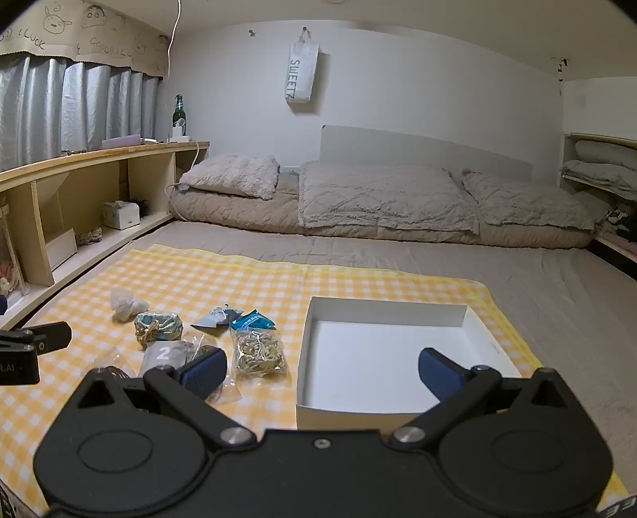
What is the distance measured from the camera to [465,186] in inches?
51.65

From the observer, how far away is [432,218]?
107.1cm

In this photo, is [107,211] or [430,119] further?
[430,119]

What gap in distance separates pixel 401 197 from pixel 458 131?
588 mm

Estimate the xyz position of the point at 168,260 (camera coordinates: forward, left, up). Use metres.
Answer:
(0.743, 0.440, 0.046)

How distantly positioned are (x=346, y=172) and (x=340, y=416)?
107.3 cm

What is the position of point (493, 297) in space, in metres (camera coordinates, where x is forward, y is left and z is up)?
(0.697, -0.443, -0.055)

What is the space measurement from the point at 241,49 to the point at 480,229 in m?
1.402

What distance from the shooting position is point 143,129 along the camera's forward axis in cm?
115.6

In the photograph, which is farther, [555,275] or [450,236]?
[450,236]

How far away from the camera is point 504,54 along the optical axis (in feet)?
3.378

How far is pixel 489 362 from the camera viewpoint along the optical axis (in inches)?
17.38

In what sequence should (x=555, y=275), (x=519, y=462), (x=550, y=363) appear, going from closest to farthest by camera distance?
(x=519, y=462) → (x=550, y=363) → (x=555, y=275)

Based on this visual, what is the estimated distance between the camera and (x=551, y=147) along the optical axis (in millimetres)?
1227

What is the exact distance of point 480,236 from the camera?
3.506ft

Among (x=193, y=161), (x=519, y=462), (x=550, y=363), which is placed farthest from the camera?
(x=193, y=161)

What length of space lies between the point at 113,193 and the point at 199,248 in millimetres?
566

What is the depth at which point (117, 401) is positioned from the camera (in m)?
0.060

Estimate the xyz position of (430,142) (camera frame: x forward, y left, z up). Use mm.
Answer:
(1295, -514, 664)

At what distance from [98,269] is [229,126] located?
3.265ft

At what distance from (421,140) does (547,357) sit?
3.863 feet

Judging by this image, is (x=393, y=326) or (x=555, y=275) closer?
(x=393, y=326)

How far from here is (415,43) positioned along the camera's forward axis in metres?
1.071
